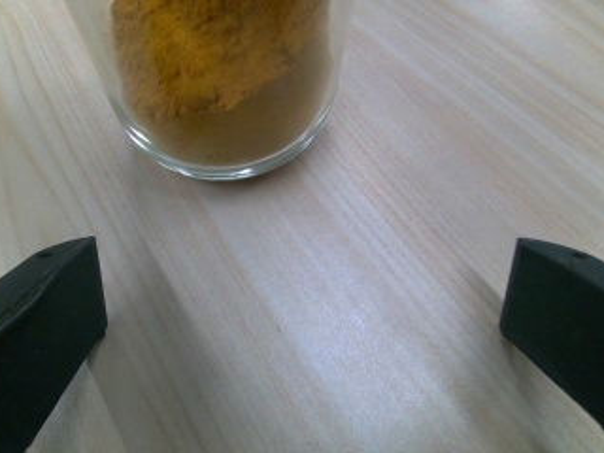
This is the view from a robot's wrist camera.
From the lens, pixel (25, 363) is about 6.2 centimeters away.
From the lens, pixel (204, 85) is about 10.2 centimeters away.
From the lens, pixel (314, 312) is about 12.4 centimeters away.
From the lens, pixel (131, 416) is about 10.5 centimeters away.
From the lens, pixel (242, 229) is about 13.5 centimeters away.
